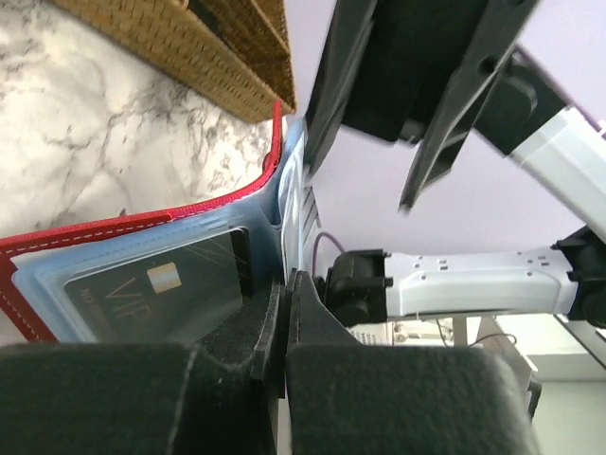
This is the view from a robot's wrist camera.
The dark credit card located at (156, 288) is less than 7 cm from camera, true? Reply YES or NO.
NO
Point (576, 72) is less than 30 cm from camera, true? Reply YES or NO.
NO
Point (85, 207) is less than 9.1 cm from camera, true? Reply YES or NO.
NO
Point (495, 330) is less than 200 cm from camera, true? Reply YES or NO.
YES
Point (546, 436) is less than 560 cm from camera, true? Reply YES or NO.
YES
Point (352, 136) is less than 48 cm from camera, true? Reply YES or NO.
NO
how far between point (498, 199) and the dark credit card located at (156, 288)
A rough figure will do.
69 cm
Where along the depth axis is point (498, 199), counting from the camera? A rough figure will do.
67 cm
